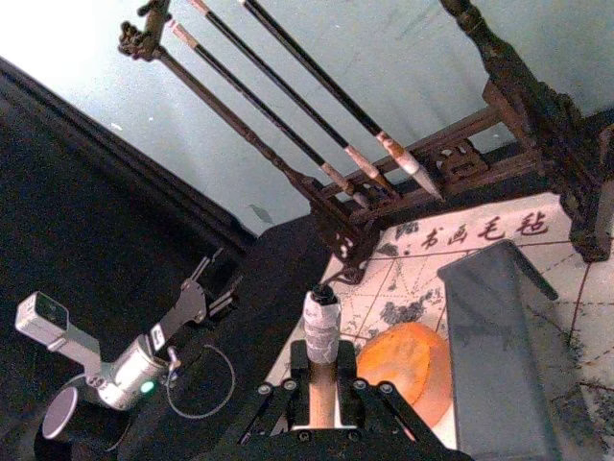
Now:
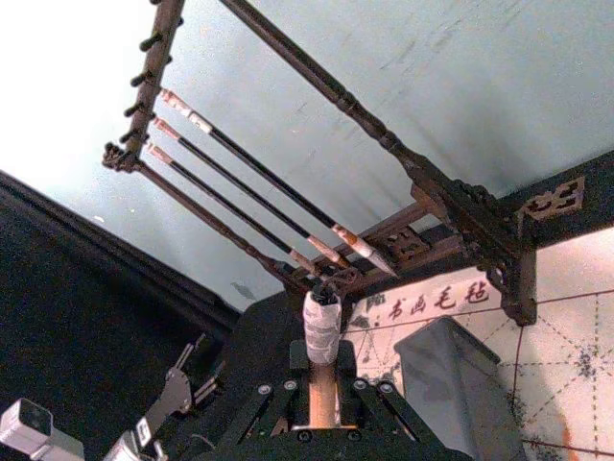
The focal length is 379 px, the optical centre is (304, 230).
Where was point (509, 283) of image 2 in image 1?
[585, 212]
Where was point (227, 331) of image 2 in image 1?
[242, 254]
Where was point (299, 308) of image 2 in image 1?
[324, 229]
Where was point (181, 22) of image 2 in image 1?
out of view
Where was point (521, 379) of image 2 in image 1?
[582, 319]
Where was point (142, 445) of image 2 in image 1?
[156, 349]
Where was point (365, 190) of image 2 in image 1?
[410, 105]
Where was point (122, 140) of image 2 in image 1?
[140, 13]
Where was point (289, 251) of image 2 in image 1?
[321, 163]
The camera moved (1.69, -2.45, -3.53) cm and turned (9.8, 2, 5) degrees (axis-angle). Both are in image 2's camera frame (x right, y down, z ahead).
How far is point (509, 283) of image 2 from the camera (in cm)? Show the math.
In image 1: (585, 212)
Lens distortion: small
Corrected for the turn = (585, 212) rotated by (-9.8, -2, -5) degrees = (566, 253)
Parallax in x = 566 - 509 = 57 px
Pixels from centre = 566 - 304 = 262 px
Depth = (focal length * move right - pixels from centre * move ahead) / parallax = (379 * 1.69 - 262 * (-3.53)) / 57 = (640.51 - (-924.86)) / 57 = 1565.37 / 57 = 27.5 cm
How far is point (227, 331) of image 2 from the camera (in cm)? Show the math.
In image 1: (242, 254)
Lens distortion: small
Corrected for the turn = (242, 254) rotated by (-9.8, -2, -5) degrees = (232, 327)
Parallax in x = 232 - 227 = 5 px, too small to triangulate
Depth ≈ 104.0 cm
